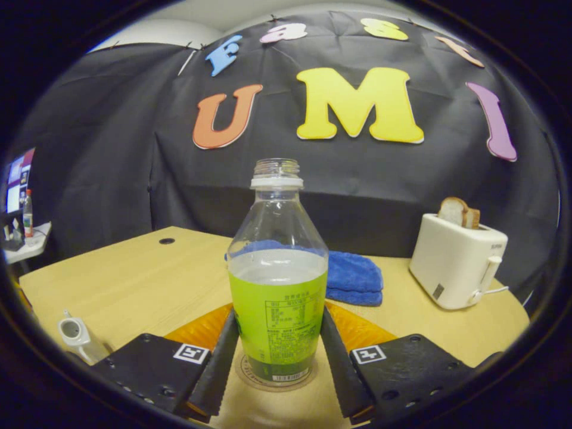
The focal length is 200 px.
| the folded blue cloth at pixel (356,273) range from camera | 33.9 centimeters |
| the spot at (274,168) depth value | 10.1 centimeters |
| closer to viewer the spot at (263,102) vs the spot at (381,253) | The spot at (381,253) |
